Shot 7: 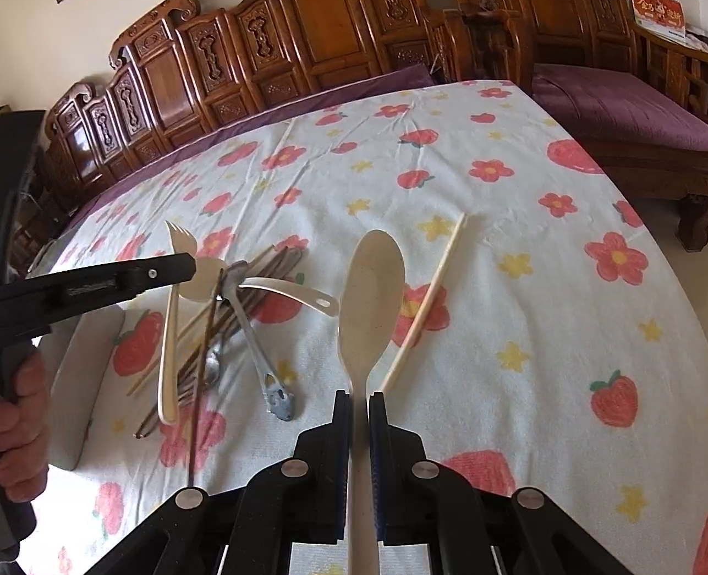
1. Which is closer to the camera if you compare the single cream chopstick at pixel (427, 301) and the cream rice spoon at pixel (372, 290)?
The cream rice spoon
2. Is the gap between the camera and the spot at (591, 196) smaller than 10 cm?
No
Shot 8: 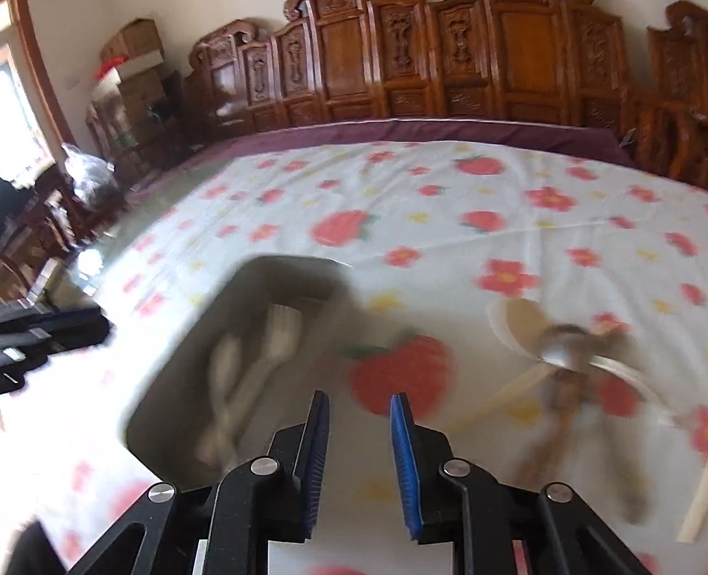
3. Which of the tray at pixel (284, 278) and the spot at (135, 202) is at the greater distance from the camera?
The spot at (135, 202)
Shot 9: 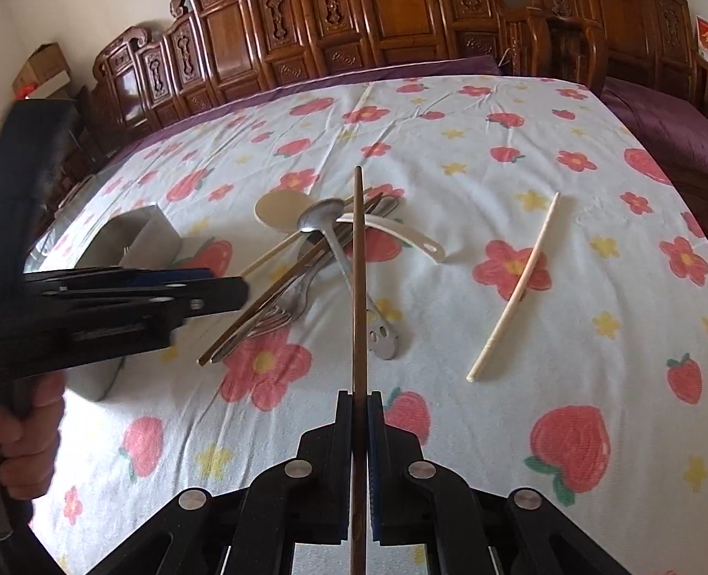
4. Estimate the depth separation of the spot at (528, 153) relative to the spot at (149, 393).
8.2 cm
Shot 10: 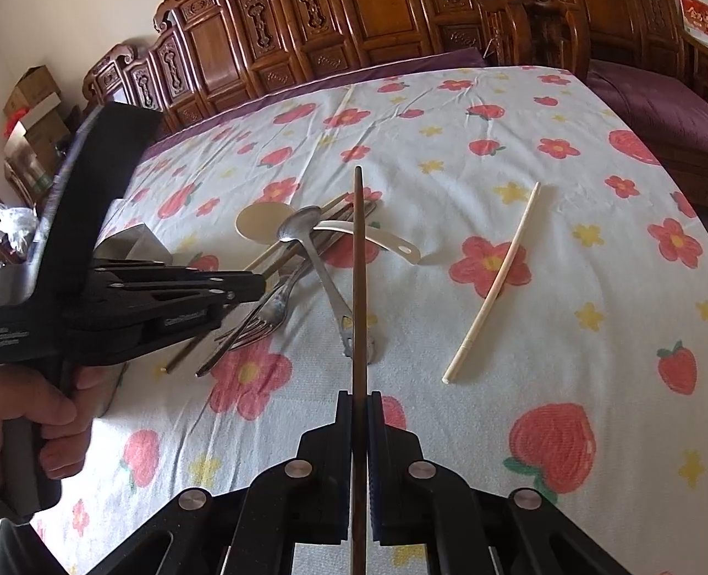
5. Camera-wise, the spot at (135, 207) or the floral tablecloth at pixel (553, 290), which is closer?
The floral tablecloth at pixel (553, 290)
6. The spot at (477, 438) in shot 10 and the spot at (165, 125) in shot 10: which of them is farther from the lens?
The spot at (165, 125) in shot 10
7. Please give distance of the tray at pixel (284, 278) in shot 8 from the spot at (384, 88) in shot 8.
113.0 cm
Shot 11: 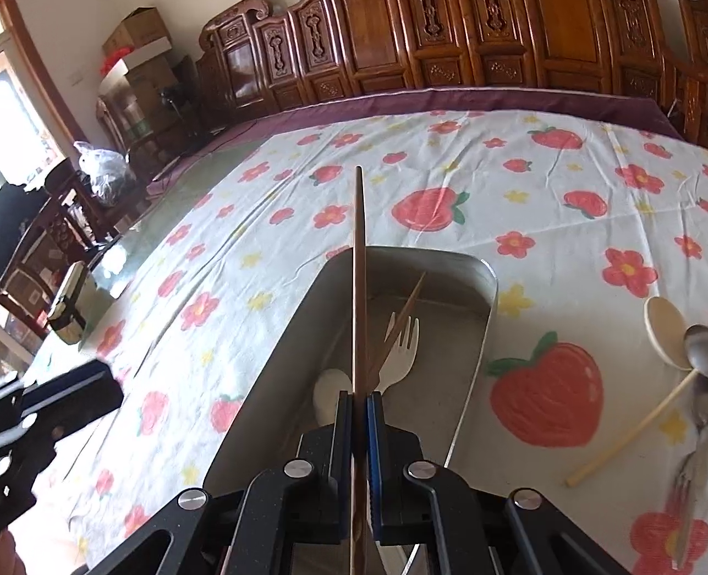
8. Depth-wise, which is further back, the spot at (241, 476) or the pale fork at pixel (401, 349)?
The pale fork at pixel (401, 349)
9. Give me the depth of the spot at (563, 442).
15.7 cm
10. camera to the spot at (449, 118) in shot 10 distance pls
36.6 cm
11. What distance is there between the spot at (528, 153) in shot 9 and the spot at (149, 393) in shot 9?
41.6 cm
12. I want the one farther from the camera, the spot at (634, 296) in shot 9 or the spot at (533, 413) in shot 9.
The spot at (634, 296) in shot 9
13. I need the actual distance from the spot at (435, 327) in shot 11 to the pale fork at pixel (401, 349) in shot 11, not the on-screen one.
3.4 cm
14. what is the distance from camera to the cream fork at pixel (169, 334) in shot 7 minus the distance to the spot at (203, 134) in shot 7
-101.6 cm
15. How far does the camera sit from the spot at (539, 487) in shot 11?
14.5 cm
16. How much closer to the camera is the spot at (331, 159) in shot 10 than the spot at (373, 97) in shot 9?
11.8 cm
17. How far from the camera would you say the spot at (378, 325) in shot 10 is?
21.2 cm
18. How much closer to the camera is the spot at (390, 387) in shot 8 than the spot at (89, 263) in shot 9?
7.6 cm
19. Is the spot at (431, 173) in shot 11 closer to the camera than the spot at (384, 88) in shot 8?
Yes
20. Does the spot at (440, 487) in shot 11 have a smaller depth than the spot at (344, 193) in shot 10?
Yes
